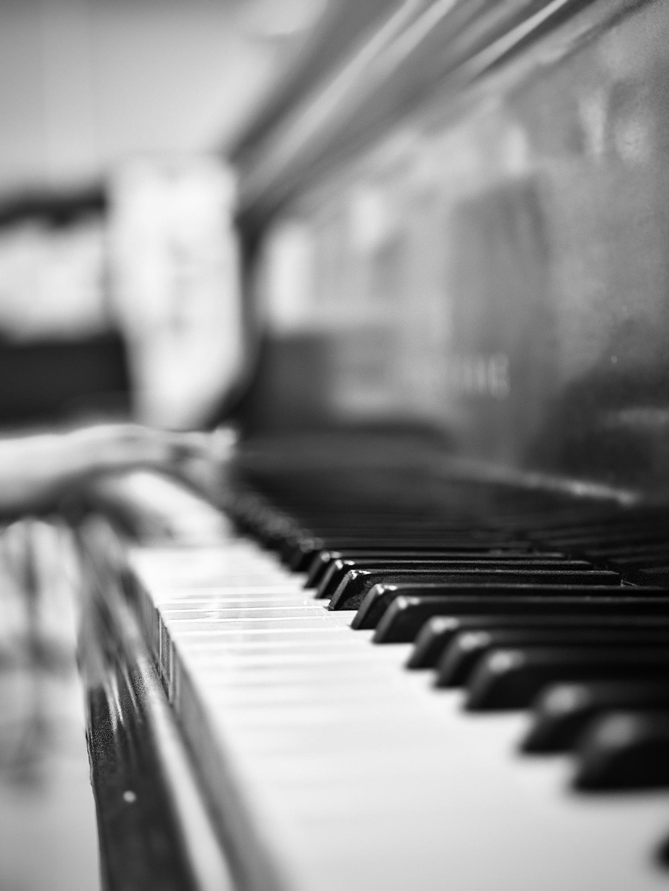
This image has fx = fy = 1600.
- length of the black piano key at column 459, row 576: 9.0 cm.
